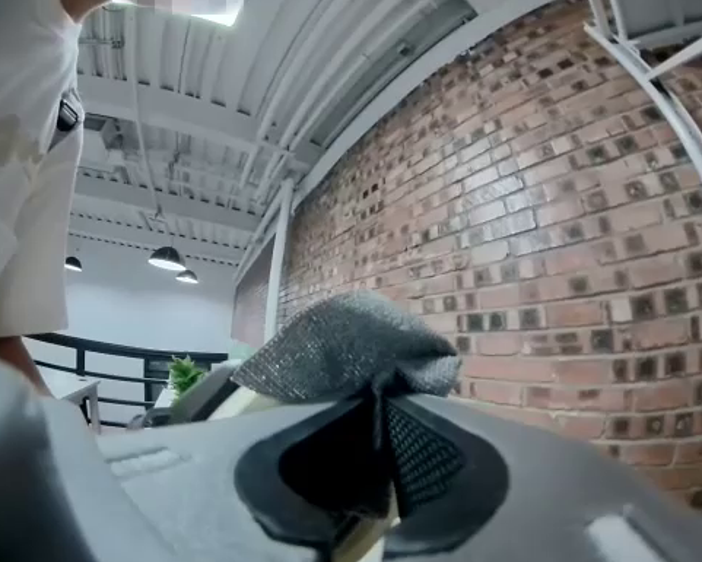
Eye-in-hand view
Query: Tell me how far into the scene the point at <323, 105> sits, measured from the camera. No need to be exact.
Result: Approximately 1235 mm.
Query: what depth is the point at <511, 226> at
No need to be exact.
Result: Approximately 462 mm.
Query: Looking at this photo, what's the depth of the point at <515, 190>? No need to be exact.
Result: Approximately 456 mm.
Query: Depth to the point at <501, 332>, please. No need to be exact.
Result: Approximately 451 mm.
Query: Which sits in front relative to the camera, the point at <186, 301> or the point at <555, 324>?
Result: The point at <555, 324>.
